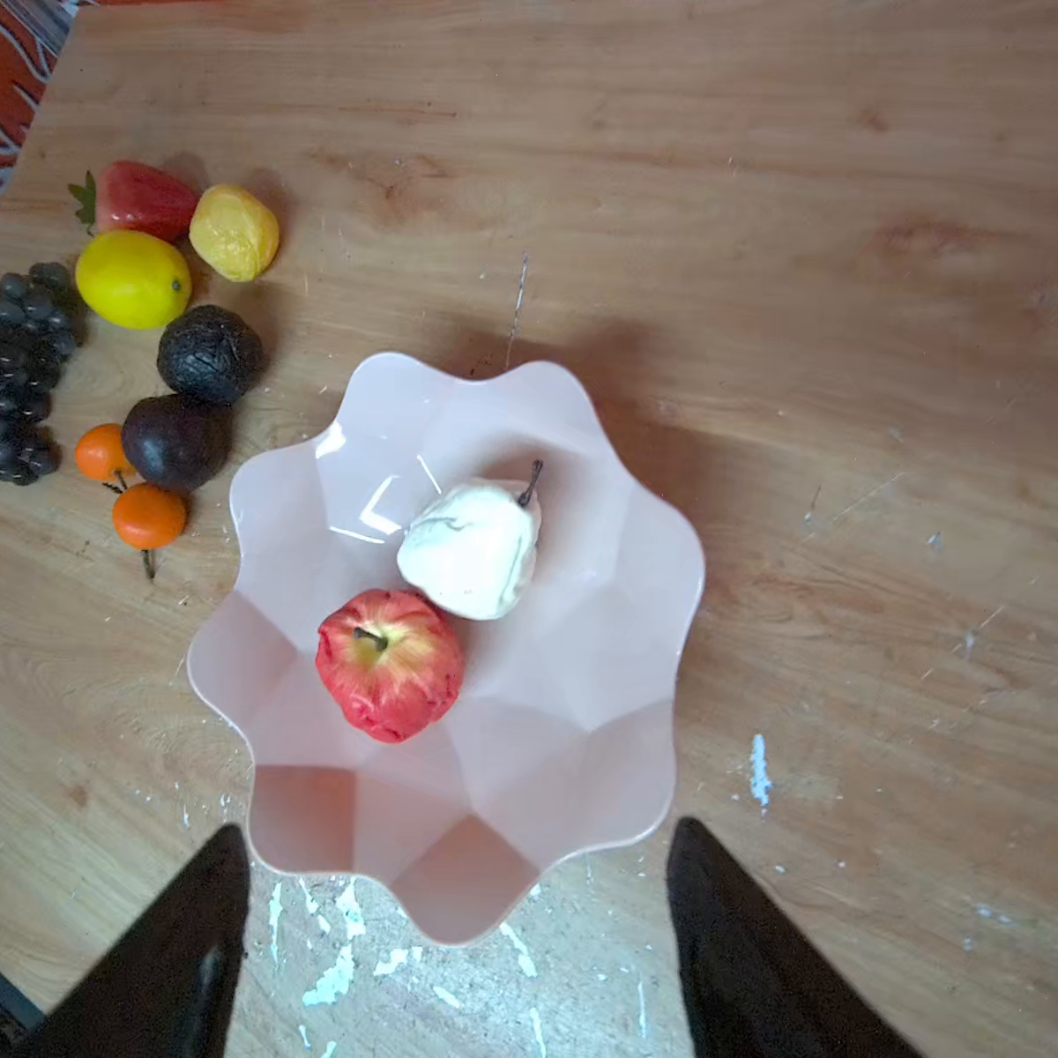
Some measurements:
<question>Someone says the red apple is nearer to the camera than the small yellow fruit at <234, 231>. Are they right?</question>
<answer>Yes.</answer>
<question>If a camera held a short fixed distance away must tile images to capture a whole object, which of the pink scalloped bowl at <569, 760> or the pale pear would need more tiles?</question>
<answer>The pink scalloped bowl.</answer>
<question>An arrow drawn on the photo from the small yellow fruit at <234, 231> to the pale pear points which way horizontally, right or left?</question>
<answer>Right.</answer>
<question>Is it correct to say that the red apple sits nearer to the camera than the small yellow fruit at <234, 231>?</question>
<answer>Yes.</answer>
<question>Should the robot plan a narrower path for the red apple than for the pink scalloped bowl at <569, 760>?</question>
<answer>Yes.</answer>
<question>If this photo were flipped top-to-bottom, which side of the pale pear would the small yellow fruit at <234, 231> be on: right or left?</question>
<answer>Left.</answer>
